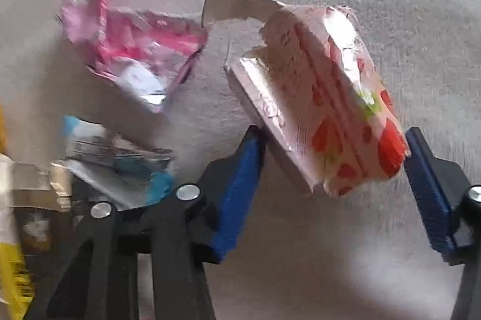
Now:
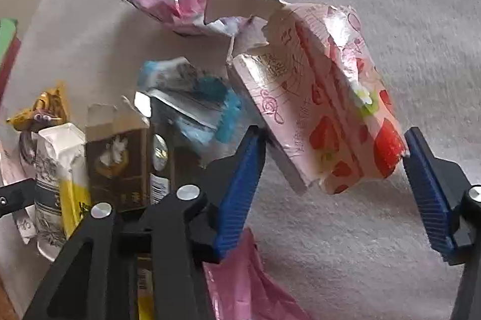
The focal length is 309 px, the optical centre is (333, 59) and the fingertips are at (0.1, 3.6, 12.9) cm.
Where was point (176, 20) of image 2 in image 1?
[99, 65]
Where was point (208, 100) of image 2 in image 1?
[131, 178]
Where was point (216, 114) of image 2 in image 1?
[139, 194]
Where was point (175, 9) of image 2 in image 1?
[100, 51]
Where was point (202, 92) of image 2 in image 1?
[123, 170]
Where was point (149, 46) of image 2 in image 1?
[82, 78]
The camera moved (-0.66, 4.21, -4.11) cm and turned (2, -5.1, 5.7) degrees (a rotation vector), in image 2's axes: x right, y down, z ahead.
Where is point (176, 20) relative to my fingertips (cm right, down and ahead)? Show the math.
Match in image 1: (99, 65)
Lens distortion: too large to triangulate
Depth ≈ 17.0 cm
Right of the camera ≈ -9.5 cm
Down from the camera ≈ -2.4 cm
Offset = (right, down, depth) - fingertips = (-9.5, -2.4, 17.0) - (0.1, 3.6, 12.9) = (-9.6, -6.0, 4.1) cm
Would closing now pinch that exact spot? no
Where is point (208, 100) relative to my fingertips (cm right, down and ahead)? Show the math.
Match in image 1: (131, 178)
Lens distortion: too large to triangulate
Depth ≈ 14.8 cm
Right of the camera ≈ -6.4 cm
Down from the camera ≈ 2.1 cm
Offset = (right, down, depth) - fingertips = (-6.4, 2.1, 14.8) - (0.1, 3.6, 12.9) = (-6.5, -1.5, 1.9) cm
Would closing now pinch that exact spot? no
